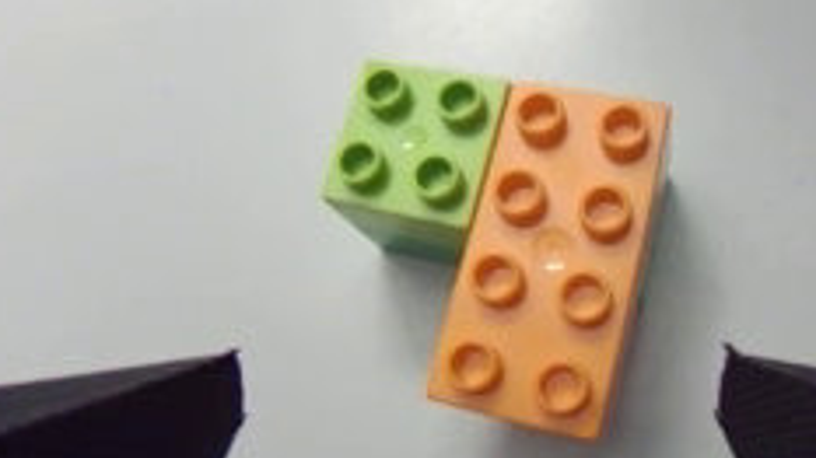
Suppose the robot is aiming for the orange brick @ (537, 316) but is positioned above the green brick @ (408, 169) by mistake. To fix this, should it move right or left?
right
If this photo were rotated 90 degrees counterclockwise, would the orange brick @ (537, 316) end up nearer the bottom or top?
top
